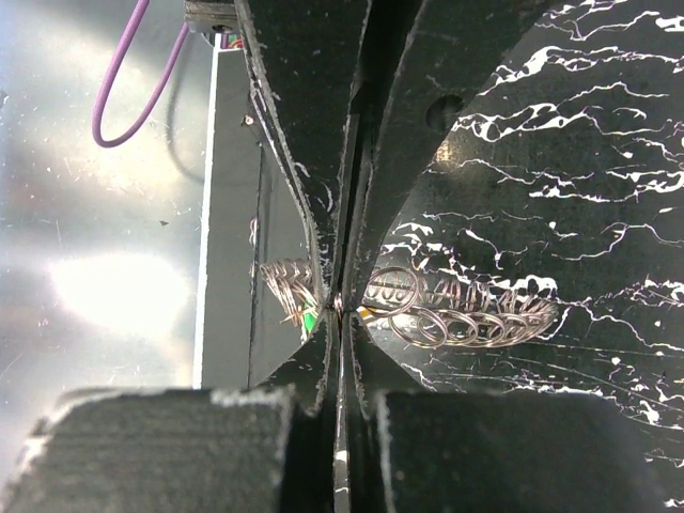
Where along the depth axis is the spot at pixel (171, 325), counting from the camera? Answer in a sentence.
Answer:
The spot at pixel (171, 325) is at a depth of 48.4 cm.
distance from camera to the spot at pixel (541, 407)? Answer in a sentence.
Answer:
Along the camera's viewing axis, the spot at pixel (541, 407) is 3.3 cm out.
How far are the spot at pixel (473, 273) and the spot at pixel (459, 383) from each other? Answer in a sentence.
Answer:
The distance separating the spot at pixel (473, 273) and the spot at pixel (459, 383) is roughly 10.9 cm.
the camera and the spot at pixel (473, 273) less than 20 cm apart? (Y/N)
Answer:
N
